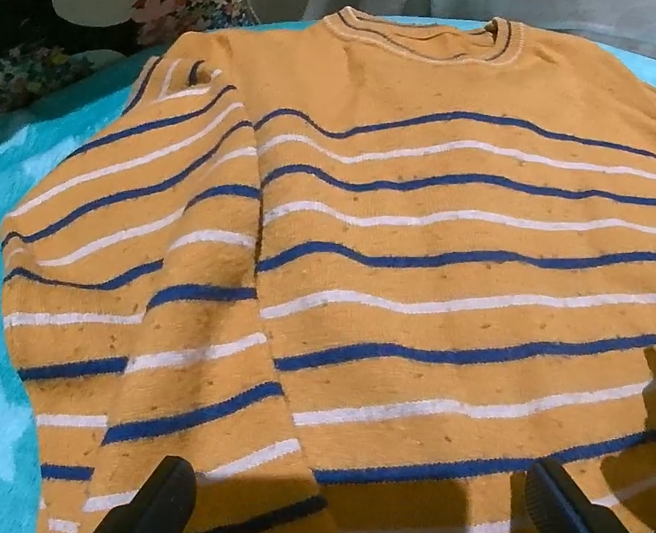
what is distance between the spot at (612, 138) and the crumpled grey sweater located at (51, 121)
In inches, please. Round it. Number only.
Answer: No crumpled grey sweater visible
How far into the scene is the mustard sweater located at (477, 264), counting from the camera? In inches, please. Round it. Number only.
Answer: 6
